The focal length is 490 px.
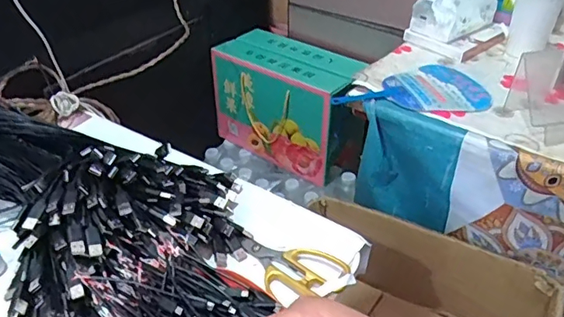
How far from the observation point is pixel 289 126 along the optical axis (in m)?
1.048

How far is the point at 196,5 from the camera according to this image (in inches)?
39.98

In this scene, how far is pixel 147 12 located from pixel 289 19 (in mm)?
360

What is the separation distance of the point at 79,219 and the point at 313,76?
24.02 inches

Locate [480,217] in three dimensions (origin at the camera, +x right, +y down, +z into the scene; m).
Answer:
(0.305, 0.090, 0.761)

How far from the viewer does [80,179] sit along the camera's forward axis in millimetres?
514

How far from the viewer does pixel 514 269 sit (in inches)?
29.62

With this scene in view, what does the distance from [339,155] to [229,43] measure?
0.366 meters

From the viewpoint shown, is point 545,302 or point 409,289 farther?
point 409,289

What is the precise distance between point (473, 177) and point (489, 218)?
75 mm

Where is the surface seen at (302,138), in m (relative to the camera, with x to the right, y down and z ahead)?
(0.043, -0.042, 1.041)

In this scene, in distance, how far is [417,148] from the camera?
2.530 feet

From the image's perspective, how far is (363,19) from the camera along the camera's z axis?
101.2cm

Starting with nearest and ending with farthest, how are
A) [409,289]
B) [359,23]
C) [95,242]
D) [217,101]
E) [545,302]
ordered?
1. [95,242]
2. [545,302]
3. [409,289]
4. [359,23]
5. [217,101]

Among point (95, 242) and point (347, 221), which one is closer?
point (95, 242)

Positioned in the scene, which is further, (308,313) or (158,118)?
(158,118)

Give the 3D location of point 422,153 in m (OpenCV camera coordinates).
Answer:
(0.220, -0.008, 0.775)

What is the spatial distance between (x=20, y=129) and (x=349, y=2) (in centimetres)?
68.2

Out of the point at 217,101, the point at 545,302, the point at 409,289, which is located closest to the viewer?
the point at 545,302

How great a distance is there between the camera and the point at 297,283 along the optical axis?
52.0cm

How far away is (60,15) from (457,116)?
753 mm

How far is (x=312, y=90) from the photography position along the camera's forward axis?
0.969m

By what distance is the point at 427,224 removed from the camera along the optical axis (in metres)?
0.865
